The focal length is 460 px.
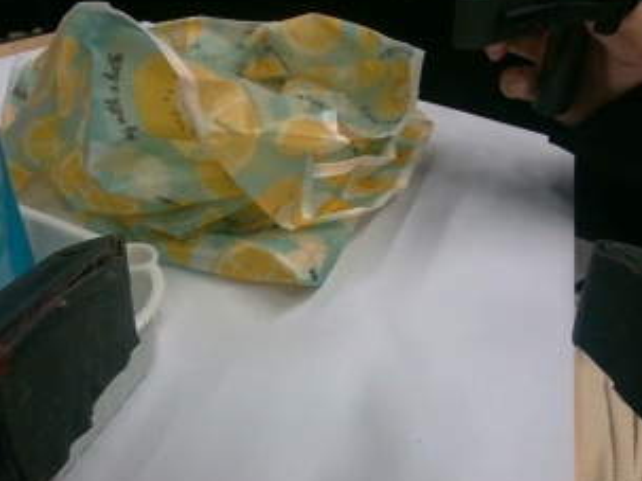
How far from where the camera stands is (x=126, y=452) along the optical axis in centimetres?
15.6

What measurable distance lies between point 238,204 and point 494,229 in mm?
174

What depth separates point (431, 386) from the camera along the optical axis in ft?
0.648

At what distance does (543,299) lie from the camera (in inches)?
10.00

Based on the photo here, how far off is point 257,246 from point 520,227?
188 mm

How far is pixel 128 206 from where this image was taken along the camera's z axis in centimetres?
21.3

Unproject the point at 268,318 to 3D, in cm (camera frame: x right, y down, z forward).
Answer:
(-2.5, 3.6, 21.4)

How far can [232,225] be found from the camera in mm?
233

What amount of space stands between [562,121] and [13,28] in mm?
2597

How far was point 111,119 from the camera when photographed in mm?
181

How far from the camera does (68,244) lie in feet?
0.610

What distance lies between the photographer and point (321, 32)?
351 millimetres

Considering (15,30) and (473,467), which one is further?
(15,30)

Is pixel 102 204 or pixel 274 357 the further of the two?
pixel 102 204

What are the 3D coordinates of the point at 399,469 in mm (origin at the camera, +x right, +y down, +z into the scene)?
(28, 83, 167)

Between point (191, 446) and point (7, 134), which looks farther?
point (7, 134)

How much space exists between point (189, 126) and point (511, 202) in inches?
9.43
